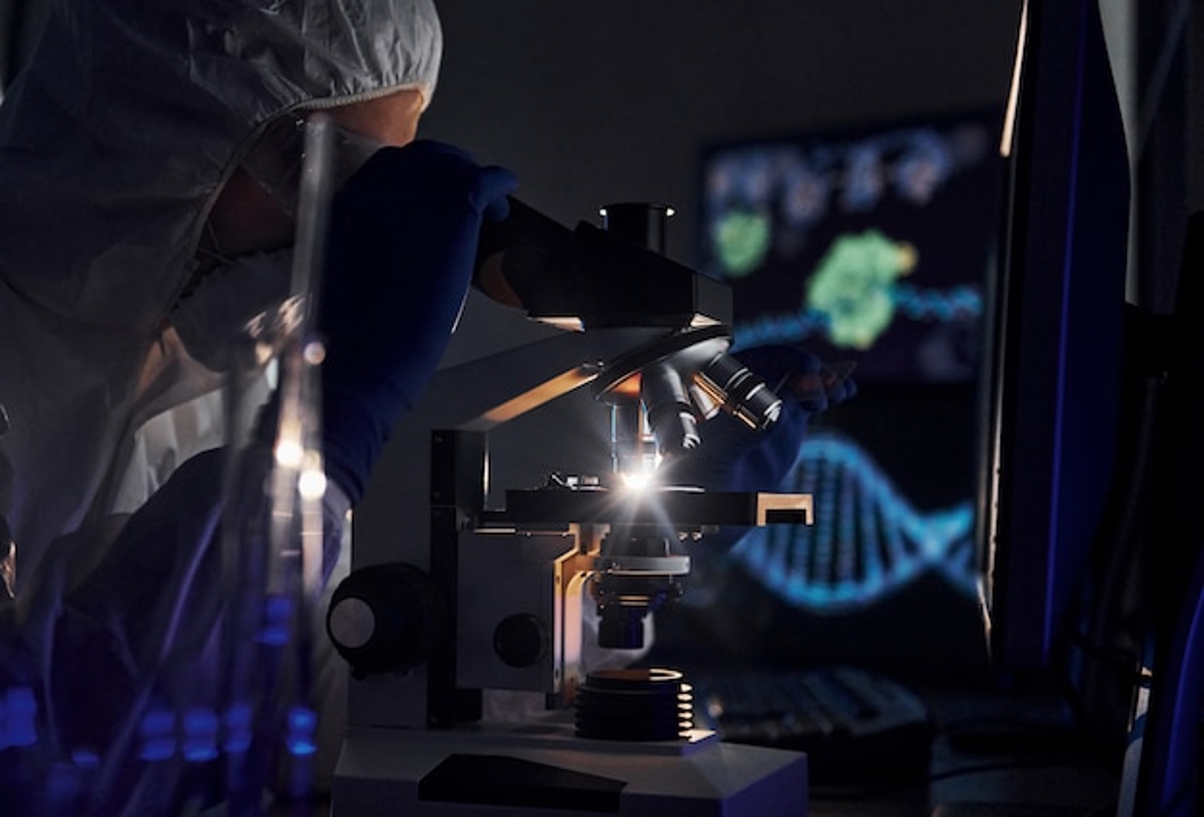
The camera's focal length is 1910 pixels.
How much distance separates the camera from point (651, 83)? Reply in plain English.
The camera is separated from point (651, 83) by 2.26 m.

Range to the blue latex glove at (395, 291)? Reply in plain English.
Relative to the camera, the blue latex glove at (395, 291) sits at a depth of 1.29 m.

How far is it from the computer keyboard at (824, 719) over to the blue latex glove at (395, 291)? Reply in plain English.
The actual distance between the computer keyboard at (824, 719) and the blue latex glove at (395, 291) is close to 0.53 m.

